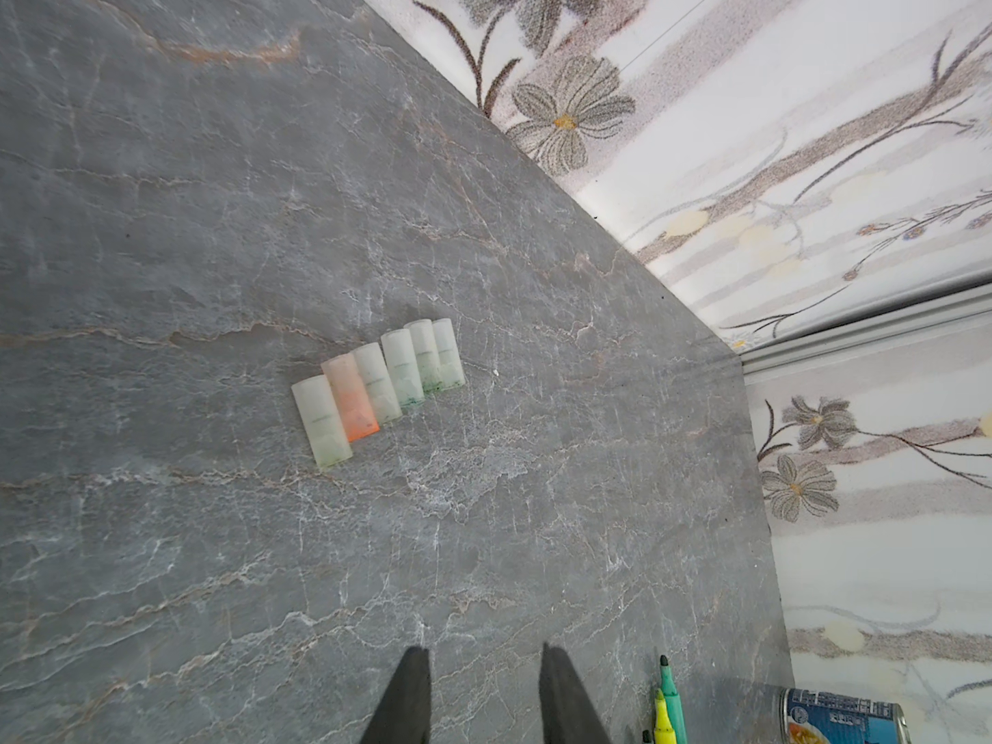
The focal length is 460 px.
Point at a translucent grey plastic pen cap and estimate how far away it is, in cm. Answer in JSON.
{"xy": [399, 349], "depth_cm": 23.2}
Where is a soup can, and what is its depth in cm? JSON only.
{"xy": [846, 739], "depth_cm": 50.1}
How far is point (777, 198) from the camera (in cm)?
50.0
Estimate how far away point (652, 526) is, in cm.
41.4
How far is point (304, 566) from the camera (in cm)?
18.8
